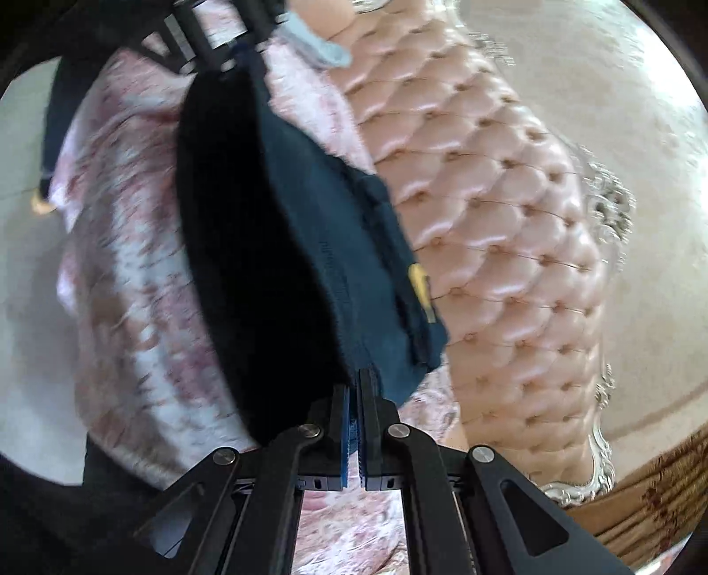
distance the point at (574, 326) to the point at (532, 353) (millimeters) ... 151
depth of the point at (354, 528) (millimeters) ... 165
depth of the point at (574, 326) (millimeters) ... 575
the point at (361, 134) depth estimate (millimeters) ... 631
the point at (375, 425) camera range (millimeters) ... 81
depth to the point at (496, 162) (millimeters) ... 549
